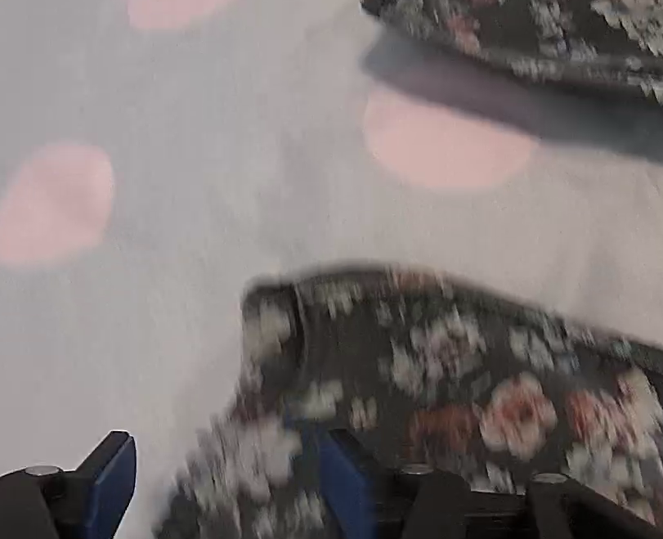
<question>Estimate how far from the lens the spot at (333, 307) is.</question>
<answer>Approximately 20.4 centimetres.</answer>
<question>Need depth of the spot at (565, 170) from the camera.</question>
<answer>Estimated at 21.8 centimetres.</answer>
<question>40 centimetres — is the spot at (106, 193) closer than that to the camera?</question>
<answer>Yes.</answer>
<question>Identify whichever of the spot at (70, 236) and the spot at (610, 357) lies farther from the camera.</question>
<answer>The spot at (70, 236) sits farther back.</answer>
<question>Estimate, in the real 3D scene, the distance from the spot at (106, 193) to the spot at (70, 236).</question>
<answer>It's about 2.4 centimetres.</answer>
